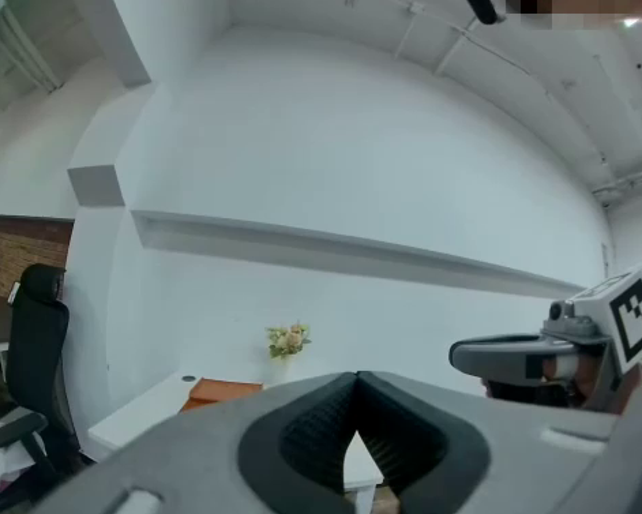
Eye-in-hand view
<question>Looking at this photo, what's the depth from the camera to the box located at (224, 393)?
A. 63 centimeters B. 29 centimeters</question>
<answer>A</answer>
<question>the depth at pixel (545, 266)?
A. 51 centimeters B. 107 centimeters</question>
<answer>B</answer>
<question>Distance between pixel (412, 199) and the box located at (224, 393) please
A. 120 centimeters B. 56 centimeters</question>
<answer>A</answer>
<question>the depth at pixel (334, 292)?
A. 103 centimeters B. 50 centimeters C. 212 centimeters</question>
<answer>A</answer>
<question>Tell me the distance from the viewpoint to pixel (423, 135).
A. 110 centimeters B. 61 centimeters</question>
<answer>A</answer>
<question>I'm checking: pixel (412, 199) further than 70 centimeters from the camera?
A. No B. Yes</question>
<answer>B</answer>
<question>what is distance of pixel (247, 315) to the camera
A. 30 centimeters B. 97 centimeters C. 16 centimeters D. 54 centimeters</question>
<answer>B</answer>
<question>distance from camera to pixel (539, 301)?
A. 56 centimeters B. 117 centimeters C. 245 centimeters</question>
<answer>B</answer>
